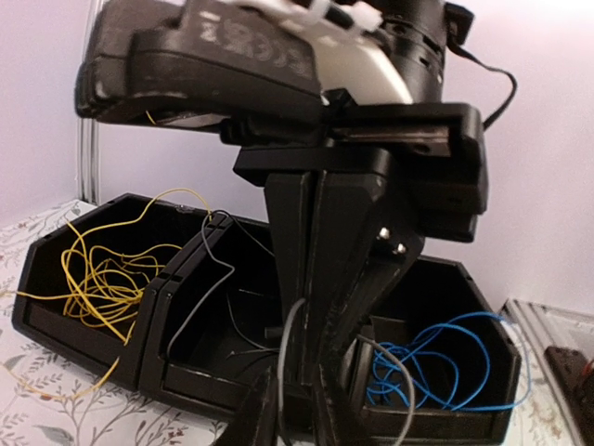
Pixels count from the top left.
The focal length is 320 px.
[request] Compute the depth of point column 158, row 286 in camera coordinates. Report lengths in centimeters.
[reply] 17.9
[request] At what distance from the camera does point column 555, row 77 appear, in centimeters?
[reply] 28.7
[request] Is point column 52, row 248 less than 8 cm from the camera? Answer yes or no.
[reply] No
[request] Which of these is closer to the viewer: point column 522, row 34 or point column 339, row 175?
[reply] point column 339, row 175
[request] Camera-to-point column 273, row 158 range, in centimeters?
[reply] 12.2
